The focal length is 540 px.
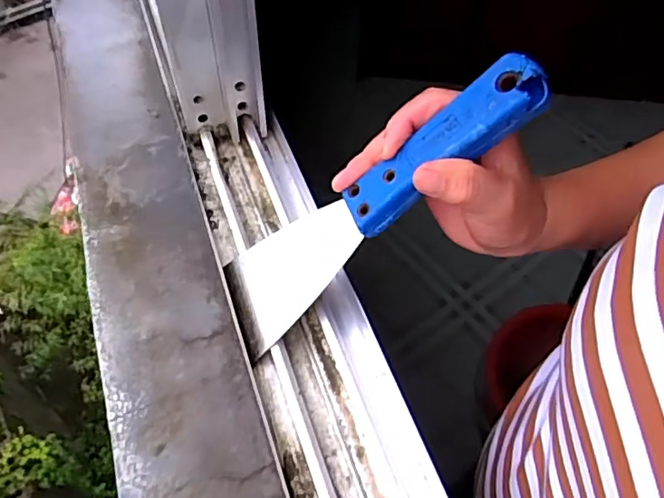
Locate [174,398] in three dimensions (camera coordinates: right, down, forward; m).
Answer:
(-0.094, 0.089, 0.324)

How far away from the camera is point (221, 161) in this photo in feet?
1.42

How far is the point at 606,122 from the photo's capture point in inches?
70.18

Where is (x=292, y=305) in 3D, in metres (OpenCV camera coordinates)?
(-0.024, 0.034, 0.326)

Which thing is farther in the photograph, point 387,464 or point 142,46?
point 142,46

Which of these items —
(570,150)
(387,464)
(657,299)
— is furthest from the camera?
(570,150)

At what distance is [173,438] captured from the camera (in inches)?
12.32

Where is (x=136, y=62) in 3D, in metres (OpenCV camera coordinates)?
(-0.179, -0.171, 0.500)

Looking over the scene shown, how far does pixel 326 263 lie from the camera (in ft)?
1.05

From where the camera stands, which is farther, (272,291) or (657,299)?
(272,291)

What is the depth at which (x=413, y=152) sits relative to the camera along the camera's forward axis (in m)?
0.29

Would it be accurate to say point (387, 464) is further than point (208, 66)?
No

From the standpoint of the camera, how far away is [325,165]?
186.9cm

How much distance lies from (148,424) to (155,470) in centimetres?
2.7

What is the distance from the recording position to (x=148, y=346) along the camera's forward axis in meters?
0.34

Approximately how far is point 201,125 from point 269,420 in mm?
234

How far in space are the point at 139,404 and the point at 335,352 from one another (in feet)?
0.40

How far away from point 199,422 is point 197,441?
0.01 meters

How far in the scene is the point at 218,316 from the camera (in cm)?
35.1

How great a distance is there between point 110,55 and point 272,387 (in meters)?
0.36

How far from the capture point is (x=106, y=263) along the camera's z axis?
14.91 inches

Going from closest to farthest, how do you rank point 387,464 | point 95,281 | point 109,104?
point 387,464 < point 95,281 < point 109,104

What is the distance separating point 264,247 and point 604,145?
1.64 meters
